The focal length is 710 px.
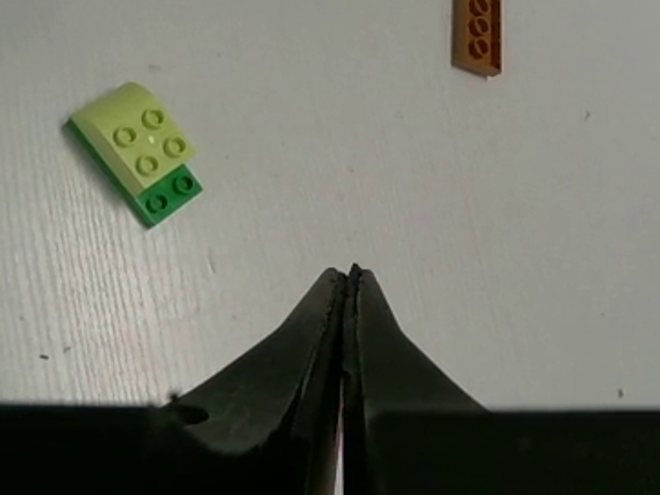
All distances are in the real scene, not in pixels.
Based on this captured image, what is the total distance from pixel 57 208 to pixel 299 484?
0.290 m

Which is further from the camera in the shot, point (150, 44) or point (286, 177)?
point (286, 177)

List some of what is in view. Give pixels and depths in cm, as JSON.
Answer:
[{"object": "lime-and-green brick", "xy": [142, 151], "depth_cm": 32.8}]

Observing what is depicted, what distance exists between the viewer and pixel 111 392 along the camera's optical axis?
33.4 cm

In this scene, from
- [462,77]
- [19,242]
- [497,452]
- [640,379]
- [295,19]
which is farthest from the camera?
[640,379]

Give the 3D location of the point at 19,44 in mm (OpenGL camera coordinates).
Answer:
(-146, 95, -337)

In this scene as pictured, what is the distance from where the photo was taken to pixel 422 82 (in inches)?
17.90

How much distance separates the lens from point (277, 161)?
0.394m

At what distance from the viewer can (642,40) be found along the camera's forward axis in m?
0.583

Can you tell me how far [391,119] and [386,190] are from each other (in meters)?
0.046

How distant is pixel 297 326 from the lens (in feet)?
0.371

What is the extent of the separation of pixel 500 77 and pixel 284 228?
0.208 meters

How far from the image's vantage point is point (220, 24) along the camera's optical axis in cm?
39.1

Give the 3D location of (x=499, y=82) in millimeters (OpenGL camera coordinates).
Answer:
(119, 116, -489)

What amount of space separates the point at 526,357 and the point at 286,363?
39.1 cm

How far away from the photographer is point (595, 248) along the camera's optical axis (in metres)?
0.509

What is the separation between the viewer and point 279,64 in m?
0.405

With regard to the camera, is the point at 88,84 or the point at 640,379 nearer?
the point at 88,84
